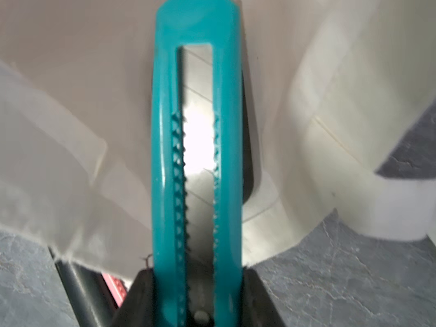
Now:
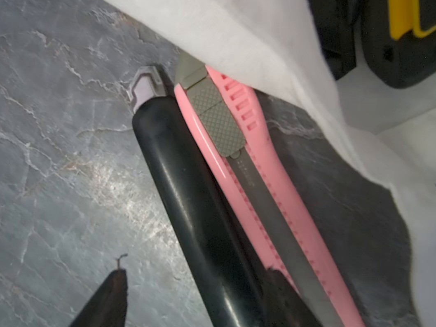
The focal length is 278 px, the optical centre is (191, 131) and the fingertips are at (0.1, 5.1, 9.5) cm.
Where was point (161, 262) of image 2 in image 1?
out of view
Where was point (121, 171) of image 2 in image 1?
[36, 266]
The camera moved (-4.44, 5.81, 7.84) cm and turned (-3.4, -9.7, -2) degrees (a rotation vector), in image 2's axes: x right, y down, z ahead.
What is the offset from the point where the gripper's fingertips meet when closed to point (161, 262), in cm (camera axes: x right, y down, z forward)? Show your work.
Same point in image 1: out of view, so can't triangulate
Depth by eye ≈ 14.6 cm
Right of the camera ≈ -1.6 cm
Down from the camera ≈ 6.4 cm
Offset = (right, down, depth) − fingertips = (-1.6, 6.4, 14.6) − (0.1, 5.1, 9.5) = (-1.7, 1.3, 5.1) cm
Between the fingers? no
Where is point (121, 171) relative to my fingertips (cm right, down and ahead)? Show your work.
Same point in image 1: (36, 266)
Lens distortion: small, but non-square pixels can throw off triangulation
Depth by eye ≈ 15.3 cm
Right of the camera = (x − centre x) × depth ÷ focal length = (121 − 191) × 15.3 ÷ 278 = -3.9 cm
Down from the camera = (y − centre y) × depth ÷ focal length = (171 − 131) × 15.3 ÷ 278 = 2.2 cm
Offset = (right, down, depth) − fingertips = (-3.9, 2.2, 15.3) − (0.1, 5.1, 9.5) = (-4.0, -2.9, 5.8) cm
Between the fingers? no
